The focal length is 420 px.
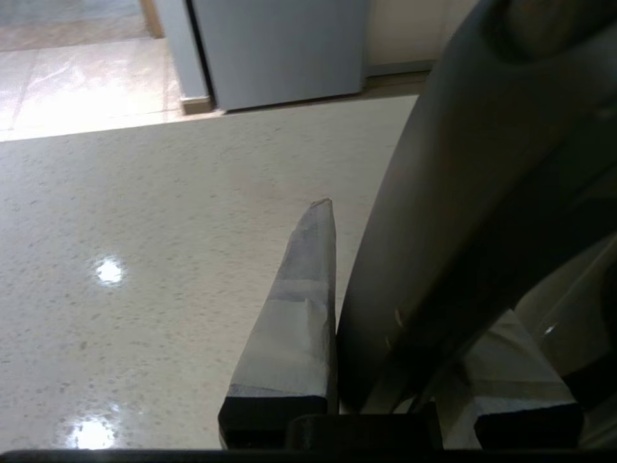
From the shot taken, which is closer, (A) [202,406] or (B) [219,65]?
(A) [202,406]

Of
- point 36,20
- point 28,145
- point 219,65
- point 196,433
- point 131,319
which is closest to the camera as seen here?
point 196,433

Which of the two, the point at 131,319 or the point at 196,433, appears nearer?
the point at 196,433

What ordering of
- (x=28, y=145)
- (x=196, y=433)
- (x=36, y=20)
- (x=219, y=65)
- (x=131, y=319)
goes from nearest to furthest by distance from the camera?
(x=196, y=433) → (x=131, y=319) → (x=28, y=145) → (x=219, y=65) → (x=36, y=20)

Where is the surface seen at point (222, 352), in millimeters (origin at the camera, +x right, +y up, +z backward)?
(-61, -86, -302)

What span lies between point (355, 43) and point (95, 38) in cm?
141.3

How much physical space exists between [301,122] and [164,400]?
291 mm

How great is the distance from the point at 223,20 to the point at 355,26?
0.457m

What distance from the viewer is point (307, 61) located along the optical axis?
5.258 feet

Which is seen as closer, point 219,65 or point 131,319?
point 131,319

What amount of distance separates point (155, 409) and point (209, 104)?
65.03 inches

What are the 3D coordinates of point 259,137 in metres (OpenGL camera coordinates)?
(-0.049, 0.095, -0.429)

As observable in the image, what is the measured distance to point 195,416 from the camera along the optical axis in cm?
27.7

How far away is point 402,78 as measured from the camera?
1.782 meters

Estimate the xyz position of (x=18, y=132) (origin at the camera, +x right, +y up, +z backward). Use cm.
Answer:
(-115.5, 39.6, -173.7)

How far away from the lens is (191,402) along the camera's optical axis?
0.282 m

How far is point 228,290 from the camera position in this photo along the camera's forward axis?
331mm

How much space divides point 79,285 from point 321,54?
1.448m

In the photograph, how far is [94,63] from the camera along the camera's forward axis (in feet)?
6.659

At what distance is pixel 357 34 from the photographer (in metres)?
1.520

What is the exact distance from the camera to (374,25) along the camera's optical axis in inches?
60.93

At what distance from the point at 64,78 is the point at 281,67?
41.67 inches

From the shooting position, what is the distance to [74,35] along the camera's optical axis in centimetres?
219.0
